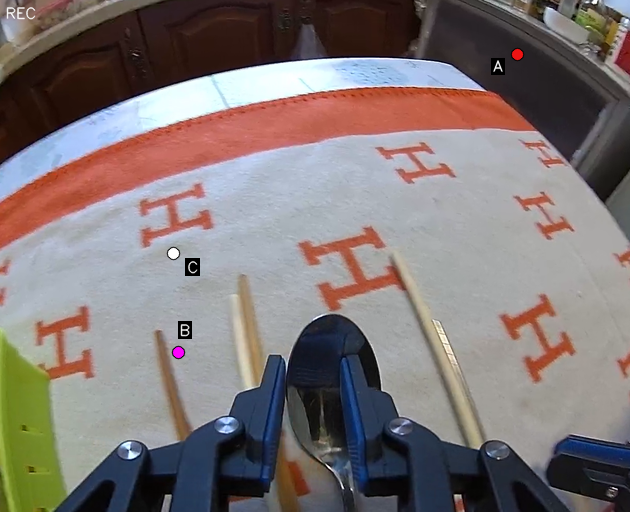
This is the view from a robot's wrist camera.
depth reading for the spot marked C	6.8 in
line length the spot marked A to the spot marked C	30.0 in
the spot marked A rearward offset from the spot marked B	13.7 in
